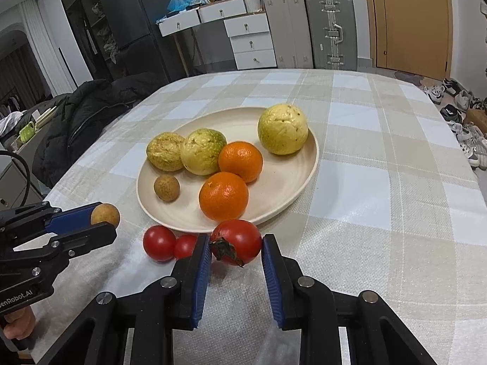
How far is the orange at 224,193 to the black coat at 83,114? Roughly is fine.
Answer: Roughly 76 centimetres.
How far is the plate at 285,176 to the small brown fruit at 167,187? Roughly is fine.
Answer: Roughly 12 centimetres.
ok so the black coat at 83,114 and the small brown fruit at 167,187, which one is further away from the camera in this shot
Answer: The black coat is more distant.
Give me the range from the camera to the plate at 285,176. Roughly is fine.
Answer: Somewhere near 21 centimetres.
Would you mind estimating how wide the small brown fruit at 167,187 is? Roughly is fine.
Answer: I'd say 3 centimetres.
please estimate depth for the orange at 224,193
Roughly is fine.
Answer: Depth: 17 centimetres.
